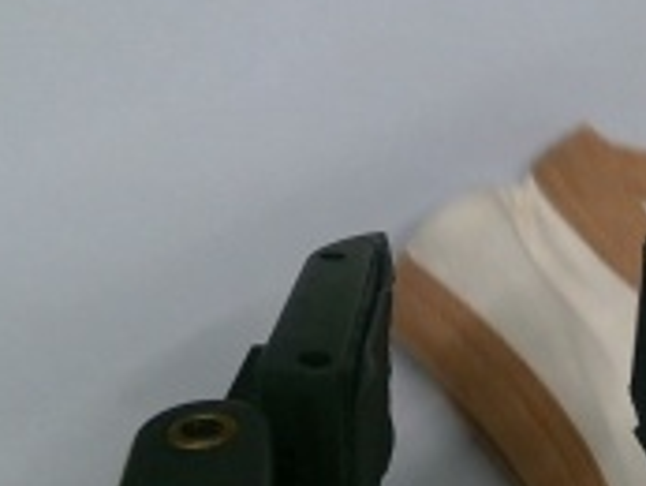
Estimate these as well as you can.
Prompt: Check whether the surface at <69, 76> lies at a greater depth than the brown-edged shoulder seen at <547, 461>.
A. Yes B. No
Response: A

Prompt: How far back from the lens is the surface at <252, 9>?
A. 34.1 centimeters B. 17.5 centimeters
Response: B

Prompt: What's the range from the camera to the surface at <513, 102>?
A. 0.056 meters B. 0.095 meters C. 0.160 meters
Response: C

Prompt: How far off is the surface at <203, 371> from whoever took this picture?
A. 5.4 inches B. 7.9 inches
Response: A

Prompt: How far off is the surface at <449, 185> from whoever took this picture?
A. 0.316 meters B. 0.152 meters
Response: B

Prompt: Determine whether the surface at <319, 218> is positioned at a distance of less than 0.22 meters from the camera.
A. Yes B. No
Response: A

